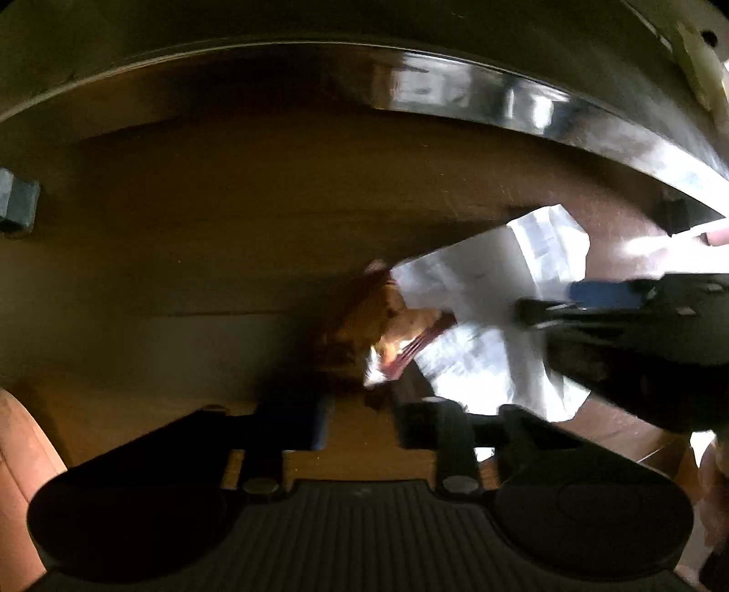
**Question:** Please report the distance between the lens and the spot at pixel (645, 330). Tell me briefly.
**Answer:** The range from the camera to the spot at pixel (645, 330) is 8.9 centimetres.

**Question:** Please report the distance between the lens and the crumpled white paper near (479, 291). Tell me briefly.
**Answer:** The range from the camera to the crumpled white paper near (479, 291) is 18.4 centimetres.

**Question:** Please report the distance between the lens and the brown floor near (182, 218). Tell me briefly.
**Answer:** The range from the camera to the brown floor near (182, 218) is 16.5 centimetres.

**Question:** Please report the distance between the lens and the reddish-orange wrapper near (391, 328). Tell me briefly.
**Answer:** The range from the camera to the reddish-orange wrapper near (391, 328) is 15.3 centimetres.

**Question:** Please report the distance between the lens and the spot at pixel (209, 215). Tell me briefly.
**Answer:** The range from the camera to the spot at pixel (209, 215) is 16.7 centimetres.

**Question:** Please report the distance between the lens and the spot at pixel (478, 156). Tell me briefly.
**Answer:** The range from the camera to the spot at pixel (478, 156) is 19.4 centimetres.

